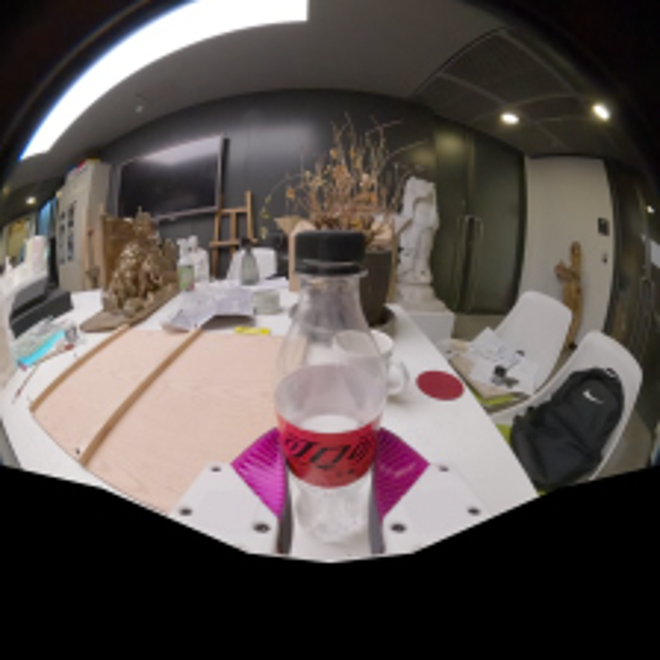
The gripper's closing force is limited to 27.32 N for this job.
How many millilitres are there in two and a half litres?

2500 millilitres

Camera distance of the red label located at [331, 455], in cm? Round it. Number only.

10

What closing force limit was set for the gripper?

27.32 N

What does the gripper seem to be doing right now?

It seems to be gripping or reaching around a clear plastic bottle with a dark cap.

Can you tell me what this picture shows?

A gripper with magenta fingers is at a clear bottle with a red label, in a room with a cluttered table, statues, dried branches and chairs.

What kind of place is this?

An indoor studio or workroom

